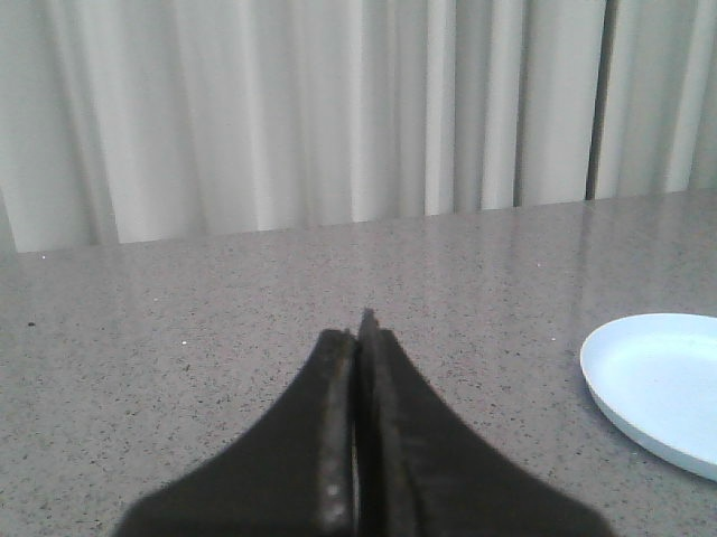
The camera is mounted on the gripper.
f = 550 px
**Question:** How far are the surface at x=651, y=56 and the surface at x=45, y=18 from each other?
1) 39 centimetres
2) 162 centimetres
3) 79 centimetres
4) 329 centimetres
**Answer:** 3) 79 centimetres

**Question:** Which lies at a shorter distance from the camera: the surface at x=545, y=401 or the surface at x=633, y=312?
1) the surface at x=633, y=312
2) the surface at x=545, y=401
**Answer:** 2) the surface at x=545, y=401

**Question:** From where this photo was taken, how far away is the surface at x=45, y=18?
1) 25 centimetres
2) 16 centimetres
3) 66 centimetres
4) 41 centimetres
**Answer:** 3) 66 centimetres

